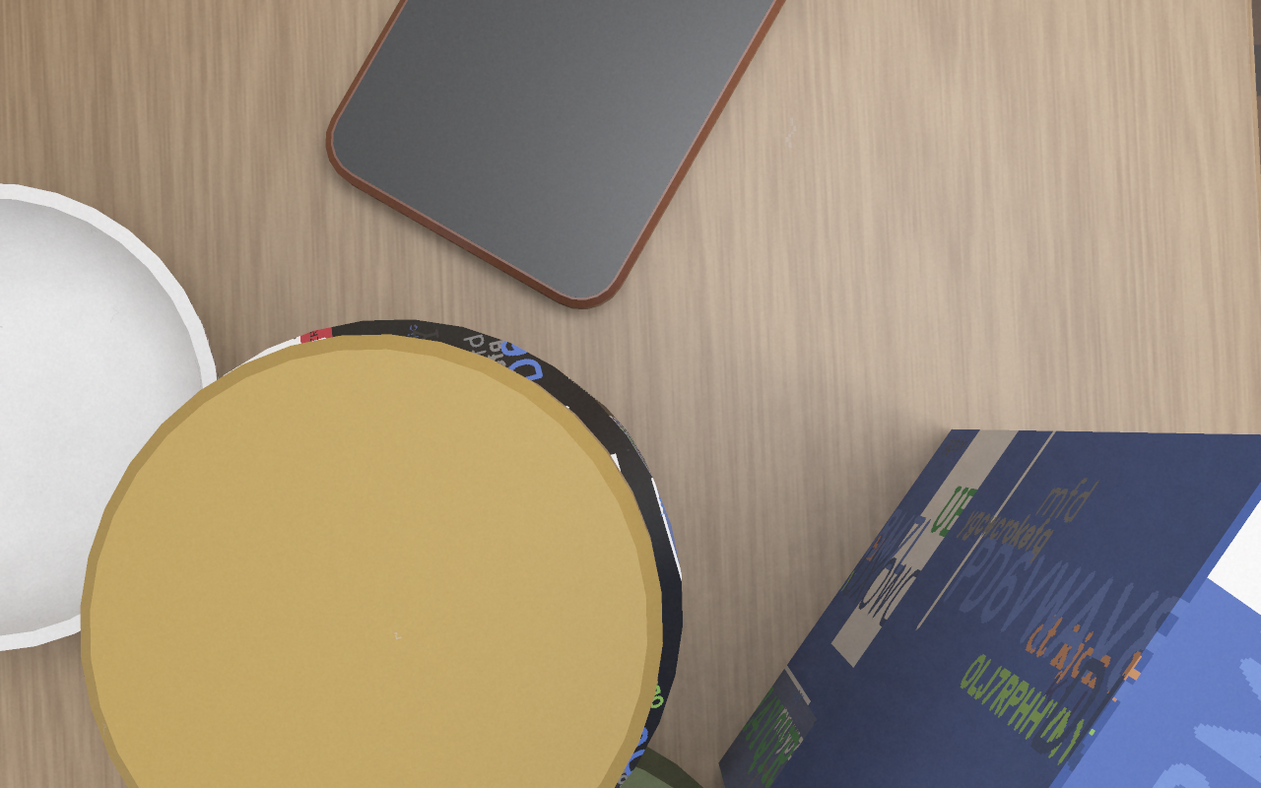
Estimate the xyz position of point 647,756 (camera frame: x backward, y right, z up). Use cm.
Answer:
(-30.7, 0.4, -7.7)

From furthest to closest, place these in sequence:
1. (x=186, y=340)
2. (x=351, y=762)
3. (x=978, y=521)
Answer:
(x=186, y=340)
(x=978, y=521)
(x=351, y=762)

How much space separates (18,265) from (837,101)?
181 mm

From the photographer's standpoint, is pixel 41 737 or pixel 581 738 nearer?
pixel 581 738

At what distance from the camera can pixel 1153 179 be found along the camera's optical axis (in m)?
0.32

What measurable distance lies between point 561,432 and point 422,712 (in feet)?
0.13

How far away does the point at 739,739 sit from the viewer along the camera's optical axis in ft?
1.02

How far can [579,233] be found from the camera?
311mm

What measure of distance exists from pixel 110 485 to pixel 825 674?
15.8 cm

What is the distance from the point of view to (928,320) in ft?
1.04

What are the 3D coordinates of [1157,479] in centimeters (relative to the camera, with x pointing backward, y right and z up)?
(-18.3, 6.7, -1.1)

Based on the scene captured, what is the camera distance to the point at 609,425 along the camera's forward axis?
20.1 centimetres

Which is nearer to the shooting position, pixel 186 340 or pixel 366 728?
pixel 366 728

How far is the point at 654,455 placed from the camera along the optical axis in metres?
0.32

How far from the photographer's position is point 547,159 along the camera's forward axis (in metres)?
0.31

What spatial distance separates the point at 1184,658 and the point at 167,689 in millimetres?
120

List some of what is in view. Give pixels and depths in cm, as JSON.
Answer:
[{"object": "jar", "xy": [383, 576], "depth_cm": 18.2}]

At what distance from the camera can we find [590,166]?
311mm
